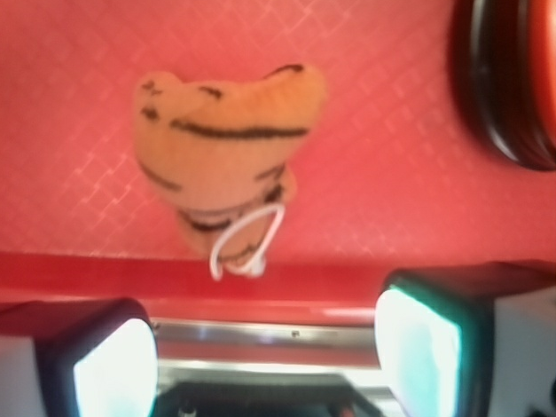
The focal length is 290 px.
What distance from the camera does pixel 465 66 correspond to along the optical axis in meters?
0.09

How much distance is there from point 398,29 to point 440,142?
0.04 metres

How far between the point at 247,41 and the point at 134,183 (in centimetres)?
6.0

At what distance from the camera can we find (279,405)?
10.2cm

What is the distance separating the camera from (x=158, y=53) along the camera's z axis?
0.08m

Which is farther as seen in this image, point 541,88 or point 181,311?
point 181,311

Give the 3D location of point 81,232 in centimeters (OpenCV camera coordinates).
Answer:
(-7.5, 0.9, 10.5)

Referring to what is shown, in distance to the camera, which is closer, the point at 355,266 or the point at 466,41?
the point at 466,41

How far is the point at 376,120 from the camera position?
0.320ft

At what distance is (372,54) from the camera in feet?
0.29

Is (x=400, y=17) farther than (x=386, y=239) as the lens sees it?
No

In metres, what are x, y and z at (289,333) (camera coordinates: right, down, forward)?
(0.005, 0.052, 0.121)

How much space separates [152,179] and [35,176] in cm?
6.6

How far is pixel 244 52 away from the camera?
0.09 m

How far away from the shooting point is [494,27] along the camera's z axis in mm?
76

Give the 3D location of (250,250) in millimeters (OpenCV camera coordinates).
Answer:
(-8, 12, 83)

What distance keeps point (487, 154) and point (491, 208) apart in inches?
0.94

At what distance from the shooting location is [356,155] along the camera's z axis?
102 millimetres

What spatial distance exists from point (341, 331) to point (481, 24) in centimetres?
11.8

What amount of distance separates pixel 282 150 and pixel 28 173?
9.4 cm

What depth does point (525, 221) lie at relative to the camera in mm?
121
